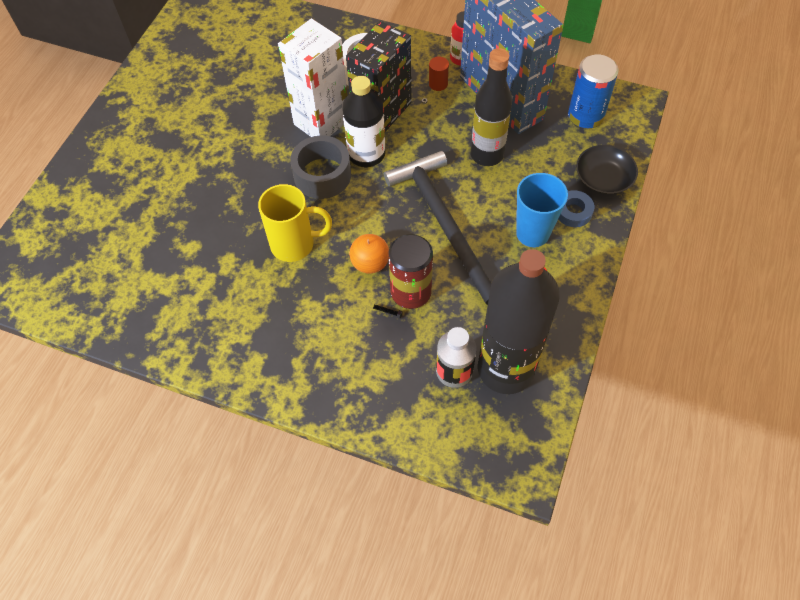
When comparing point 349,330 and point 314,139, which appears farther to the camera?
point 314,139

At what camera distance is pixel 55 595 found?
187.3 centimetres

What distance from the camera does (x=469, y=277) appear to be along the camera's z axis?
4.225 ft

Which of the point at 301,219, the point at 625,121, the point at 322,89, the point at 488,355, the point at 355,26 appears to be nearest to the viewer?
the point at 488,355

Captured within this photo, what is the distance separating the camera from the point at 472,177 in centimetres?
138.6

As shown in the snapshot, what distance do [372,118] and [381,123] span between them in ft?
0.112

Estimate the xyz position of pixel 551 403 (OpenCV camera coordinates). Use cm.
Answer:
(22.6, 15.5, 117.9)

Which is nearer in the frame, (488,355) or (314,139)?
(488,355)

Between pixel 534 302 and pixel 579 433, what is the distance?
1.171 meters

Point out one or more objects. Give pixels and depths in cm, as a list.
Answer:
- can (410, 271): 115.7 cm
- cup (539, 199): 129.3 cm

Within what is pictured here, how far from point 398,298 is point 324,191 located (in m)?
0.249

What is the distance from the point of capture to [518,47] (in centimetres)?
128.5

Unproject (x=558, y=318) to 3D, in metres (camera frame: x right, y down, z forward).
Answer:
(0.251, 0.029, 1.248)

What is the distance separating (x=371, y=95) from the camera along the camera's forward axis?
128.6cm

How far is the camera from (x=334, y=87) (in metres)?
1.354

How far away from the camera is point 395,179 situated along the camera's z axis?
1.362 meters

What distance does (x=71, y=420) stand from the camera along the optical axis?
2087mm

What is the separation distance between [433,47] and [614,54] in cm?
138.0
